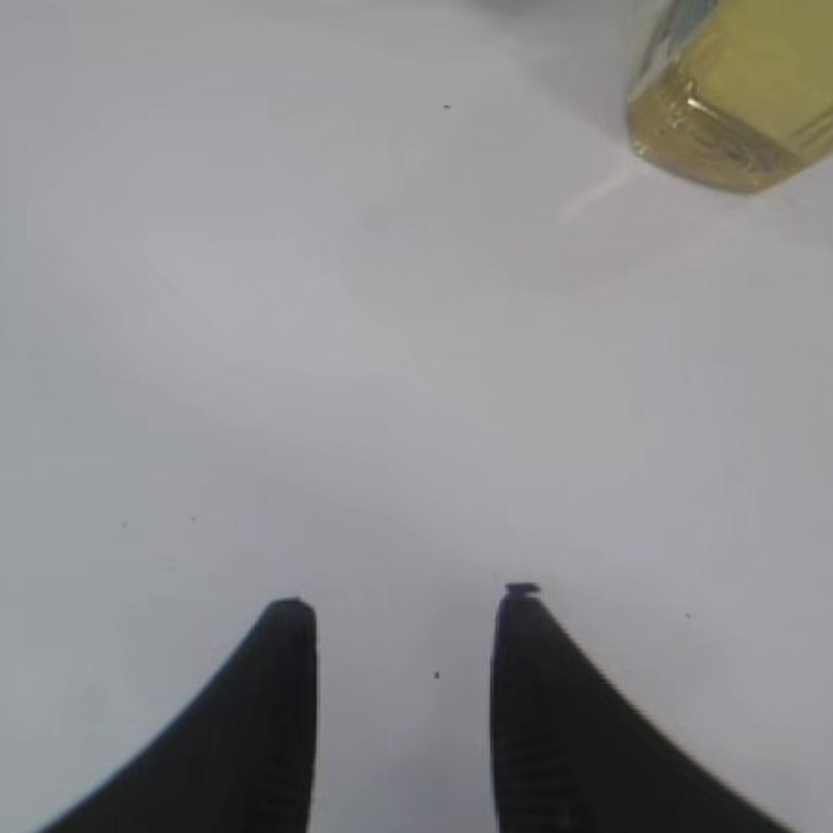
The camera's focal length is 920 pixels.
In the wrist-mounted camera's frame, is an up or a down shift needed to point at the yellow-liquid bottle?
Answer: up
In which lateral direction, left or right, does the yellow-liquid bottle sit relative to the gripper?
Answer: right
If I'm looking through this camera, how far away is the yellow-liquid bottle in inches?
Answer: 10.1
